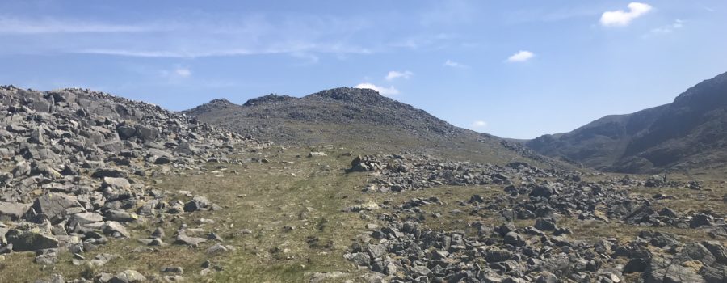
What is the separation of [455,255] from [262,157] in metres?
43.9

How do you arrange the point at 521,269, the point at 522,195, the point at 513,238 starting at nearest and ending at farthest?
the point at 521,269
the point at 513,238
the point at 522,195

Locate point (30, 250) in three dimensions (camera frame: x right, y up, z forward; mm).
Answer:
(-18735, -6109, 23688)

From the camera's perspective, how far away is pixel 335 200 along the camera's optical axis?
41.4 metres

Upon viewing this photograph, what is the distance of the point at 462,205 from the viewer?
134 feet

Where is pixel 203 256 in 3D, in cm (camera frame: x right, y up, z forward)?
(-961, -690, 2525)

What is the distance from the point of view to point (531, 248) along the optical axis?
26.2 metres

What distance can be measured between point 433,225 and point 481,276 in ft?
39.6

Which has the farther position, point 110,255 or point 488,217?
point 488,217

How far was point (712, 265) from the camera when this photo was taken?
21141mm

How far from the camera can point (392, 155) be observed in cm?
7244

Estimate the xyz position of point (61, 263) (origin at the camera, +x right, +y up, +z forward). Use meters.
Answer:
(-15.96, -6.47, 22.28)

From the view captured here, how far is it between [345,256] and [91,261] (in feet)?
45.5

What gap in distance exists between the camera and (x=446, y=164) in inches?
2832

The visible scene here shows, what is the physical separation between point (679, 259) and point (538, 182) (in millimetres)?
38957

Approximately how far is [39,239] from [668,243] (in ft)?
124

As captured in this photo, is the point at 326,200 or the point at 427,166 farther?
the point at 427,166

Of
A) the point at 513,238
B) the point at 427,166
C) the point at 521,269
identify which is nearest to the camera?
the point at 521,269

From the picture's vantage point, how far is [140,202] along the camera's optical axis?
3466 centimetres

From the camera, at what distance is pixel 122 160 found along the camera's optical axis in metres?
49.4

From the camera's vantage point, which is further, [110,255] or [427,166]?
[427,166]

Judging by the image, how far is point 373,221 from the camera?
34562 millimetres

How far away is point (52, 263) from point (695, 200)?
175 ft
